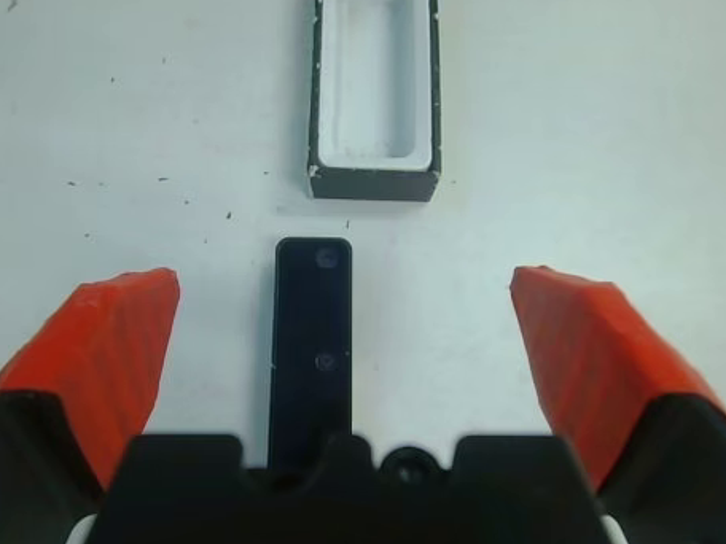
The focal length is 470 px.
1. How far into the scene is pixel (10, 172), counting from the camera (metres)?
about 0.190 m
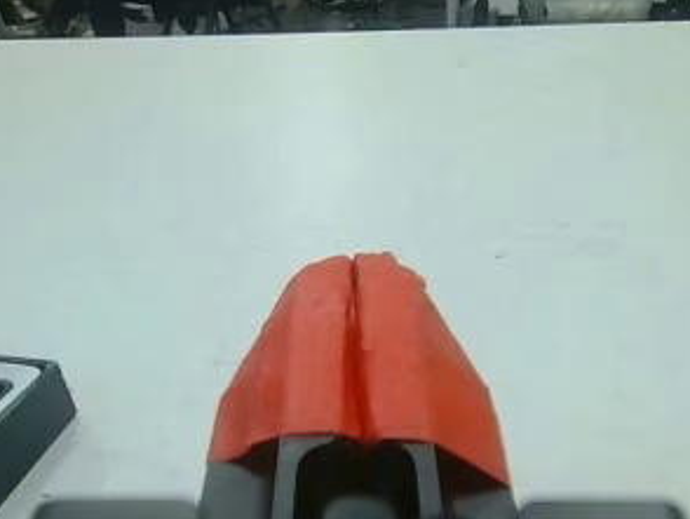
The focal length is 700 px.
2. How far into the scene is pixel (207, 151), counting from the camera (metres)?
about 0.438 m
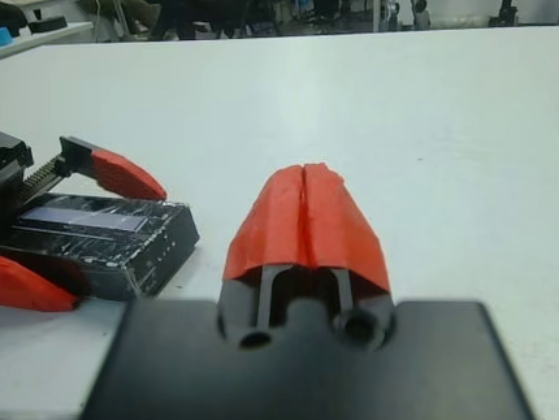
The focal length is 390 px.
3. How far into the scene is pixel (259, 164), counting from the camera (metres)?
about 0.287 m
